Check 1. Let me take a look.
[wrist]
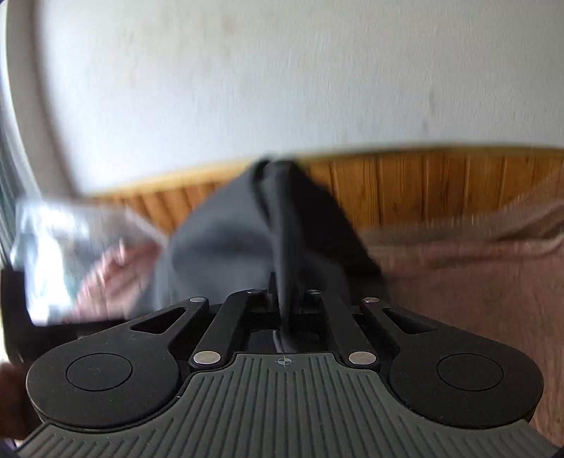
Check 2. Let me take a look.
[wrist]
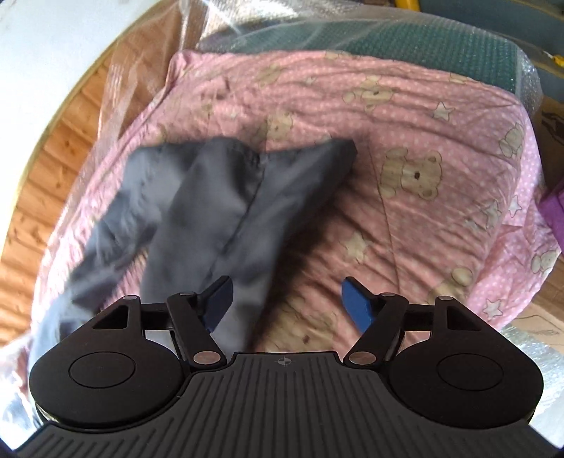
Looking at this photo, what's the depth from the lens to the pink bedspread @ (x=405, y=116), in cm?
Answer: About 24.0 centimetres.
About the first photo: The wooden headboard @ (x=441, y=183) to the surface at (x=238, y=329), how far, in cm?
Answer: About 48.0 centimetres.
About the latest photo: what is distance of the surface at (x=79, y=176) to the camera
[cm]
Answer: About 51.9 centimetres.
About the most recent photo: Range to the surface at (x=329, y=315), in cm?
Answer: About 20.0 centimetres.
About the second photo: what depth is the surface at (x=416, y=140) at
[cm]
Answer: About 22.6 centimetres.
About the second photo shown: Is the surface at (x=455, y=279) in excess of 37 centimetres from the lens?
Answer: No.
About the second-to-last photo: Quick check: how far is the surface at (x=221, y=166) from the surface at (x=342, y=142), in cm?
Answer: About 25.0 centimetres.
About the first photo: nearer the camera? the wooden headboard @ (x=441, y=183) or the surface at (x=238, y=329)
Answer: The surface at (x=238, y=329).
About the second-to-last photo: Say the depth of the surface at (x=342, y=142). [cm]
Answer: About 44.8 centimetres.
